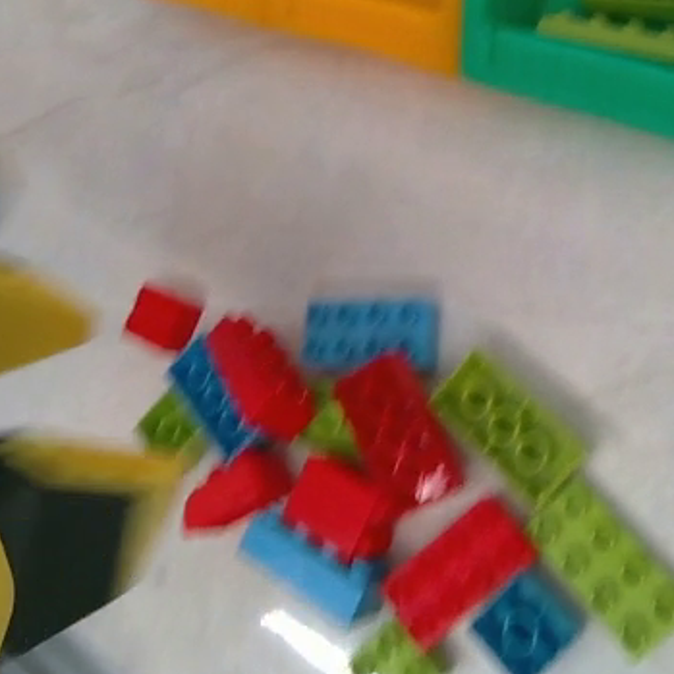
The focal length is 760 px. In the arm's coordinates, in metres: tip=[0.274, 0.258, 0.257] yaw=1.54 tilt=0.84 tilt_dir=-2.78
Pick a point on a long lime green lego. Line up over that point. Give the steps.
Long lime green lego: pixel (603, 561)
Spot straight below the gripper: (605, 524)
Offset right in the picture ≈ -0.002 m
Offset up in the picture ≈ -0.014 m
Picture right, in the arm's axes = (cos(yaw), sin(yaw)) = (cos(1.54), sin(1.54)) = (0.031, 1.000)
Picture up, in the arm's axes = (-sin(yaw), cos(yaw)) = (-1.000, 0.031)
Move = offset right × picture right + offset up × picture up = -0.002 × (0.031, 1.000) + (-0.014) × (-1.000, 0.031) = (0.014, -0.002) m
Goal = tip + move = (0.274, 0.258) + (0.014, -0.002) = (0.288, 0.256) m
Distance to move = √(0.014² + (-0.002)²) = 0.014 m
Lined up already (within 0.02 m)? 0.014 < 0.02, so yes
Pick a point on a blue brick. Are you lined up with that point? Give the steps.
Blue brick: pixel (530, 622)
Spot straight below the gripper: (605, 524)
Offset right in the picture ≈ -0.031 m
Offset up in the picture ≈ -0.037 m
Picture right, in the arm's axes = (cos(yaw), sin(yaw)) = (cos(1.54), sin(1.54)) = (0.031, 1.000)
Picture up, in the arm's axes = (-sin(yaw), cos(yaw)) = (-1.000, 0.031)
Move = offset right × picture right + offset up × picture up = -0.031 × (0.031, 1.000) + (-0.037) × (-1.000, 0.031) = (0.036, -0.032) m
Goal = tip + move = (0.274, 0.258) + (0.036, -0.032) = (0.310, 0.226) m
Distance to move = √(0.036² + (-0.032)²) = 0.048 m
Lined up (within 0.02 m)? 0.048 ≥ 0.02, so no
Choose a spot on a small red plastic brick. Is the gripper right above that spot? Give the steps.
Small red plastic brick: pixel (481, 551)
Spot straight below the gripper: (605, 524)
Offset right in the picture ≈ -0.049 m
Offset up in the picture ≈ -0.011 m
Picture right, in the arm's axes = (cos(yaw), sin(yaw)) = (cos(1.54), sin(1.54)) = (0.031, 1.000)
Picture up, in the arm's axes = (-sin(yaw), cos(yaw)) = (-1.000, 0.031)
Move = offset right × picture right + offset up × picture up = -0.049 × (0.031, 1.000) + (-0.011) × (-1.000, 0.031) = (0.009, -0.049) m
Goal = tip + move = (0.274, 0.258) + (0.009, -0.049) = (0.283, 0.209) m
Distance to move = √(0.009² + (-0.049)²) = 0.050 m
Lined up (within 0.02 m)? 0.050 ≥ 0.02, so no
